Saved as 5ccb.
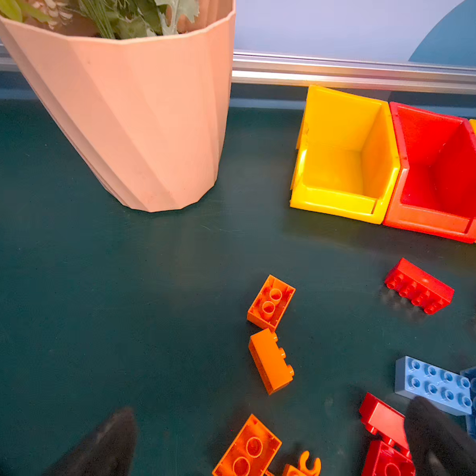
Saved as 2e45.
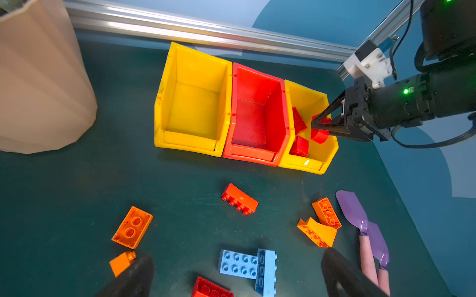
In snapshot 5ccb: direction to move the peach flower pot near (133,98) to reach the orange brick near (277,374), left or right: right
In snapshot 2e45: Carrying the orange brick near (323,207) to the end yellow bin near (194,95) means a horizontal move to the left in the frame.
